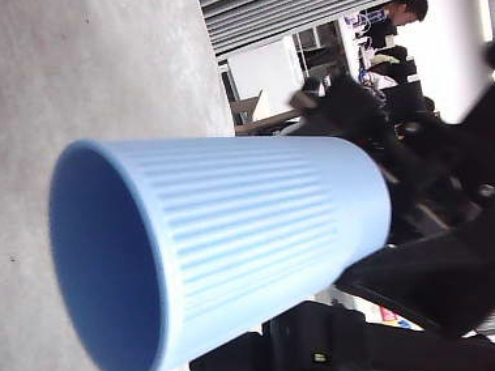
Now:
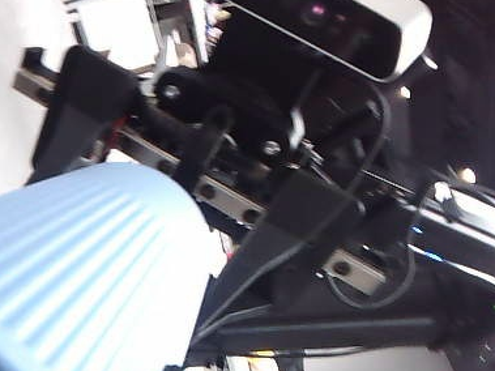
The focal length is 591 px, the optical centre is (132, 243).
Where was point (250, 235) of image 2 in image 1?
moved
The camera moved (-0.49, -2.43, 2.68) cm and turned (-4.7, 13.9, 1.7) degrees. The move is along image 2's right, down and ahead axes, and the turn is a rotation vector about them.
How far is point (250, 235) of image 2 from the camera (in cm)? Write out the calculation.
Match in image 1: it moved, so can't triangulate
Depth by eye ≈ 21.7 cm
